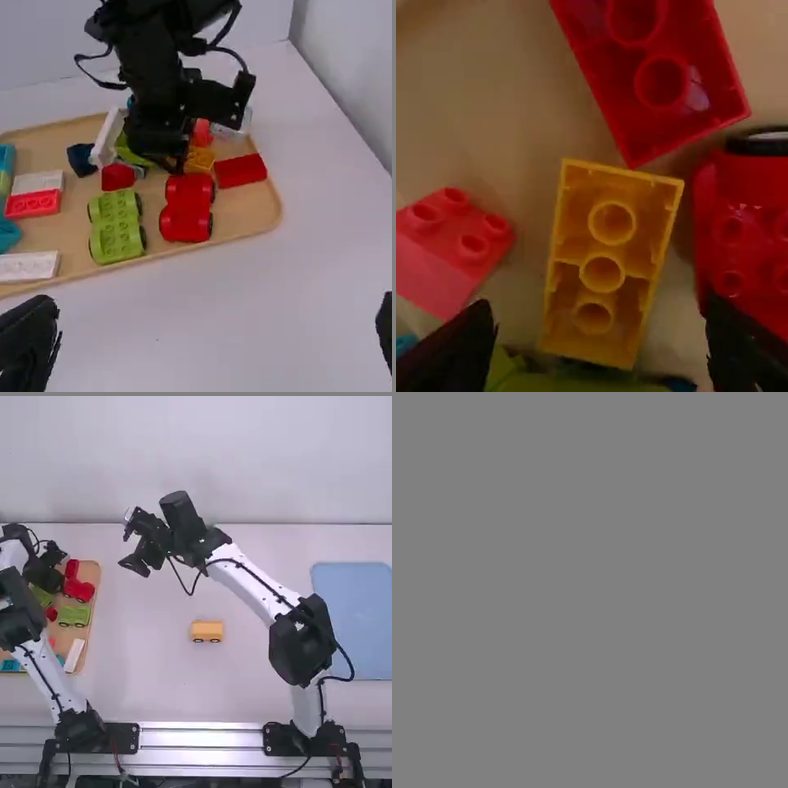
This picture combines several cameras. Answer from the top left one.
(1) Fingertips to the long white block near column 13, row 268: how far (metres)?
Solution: ~0.370m.
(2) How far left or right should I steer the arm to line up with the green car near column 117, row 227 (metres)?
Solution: 0.120m left.
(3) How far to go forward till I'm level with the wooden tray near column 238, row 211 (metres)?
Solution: ~0.307m.
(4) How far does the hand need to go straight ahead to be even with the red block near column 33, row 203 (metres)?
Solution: ~0.310m.
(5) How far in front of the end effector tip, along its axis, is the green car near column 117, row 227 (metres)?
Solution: ~0.268m.
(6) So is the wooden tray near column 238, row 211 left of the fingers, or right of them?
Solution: Right.
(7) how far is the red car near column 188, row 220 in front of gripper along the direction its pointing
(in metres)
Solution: ~0.270m.
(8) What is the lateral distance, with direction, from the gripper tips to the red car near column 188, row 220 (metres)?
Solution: 0.036m left.
